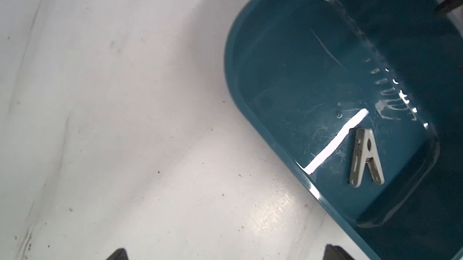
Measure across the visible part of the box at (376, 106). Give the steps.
Real size ≈ 15.9 cm
Edges: (295, 176), (461, 35)
Apparent size = √((461 - 295)² + (176 - 35)²) = 218 px
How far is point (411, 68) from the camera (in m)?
0.205
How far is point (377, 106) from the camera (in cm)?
22.3
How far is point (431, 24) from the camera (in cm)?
16.9
